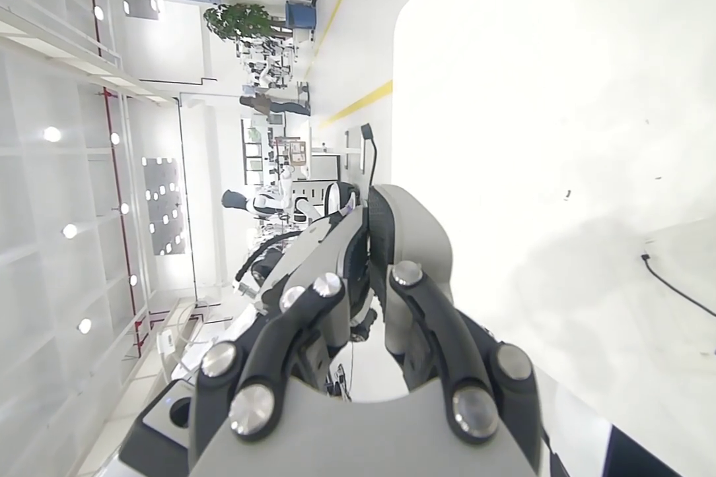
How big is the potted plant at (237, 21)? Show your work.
Real size: about 107.5 cm
Opposite edges: (206, 23), (274, 20)
Size in pixels = sqrt((274 - 206)^2 + (23 - 20)^2) = 68 px
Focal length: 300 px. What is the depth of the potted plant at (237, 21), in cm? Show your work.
Distance = focal length * real size / size in pixels = 300 * 107.5 / 68 = 474.3 cm
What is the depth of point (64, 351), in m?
4.476
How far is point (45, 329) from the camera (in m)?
4.240
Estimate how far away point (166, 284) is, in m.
6.658
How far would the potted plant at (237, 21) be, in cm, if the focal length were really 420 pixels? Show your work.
Distance = focal length * real size / size in pixels = 420 * 107.5 / 68 = 664.0 cm
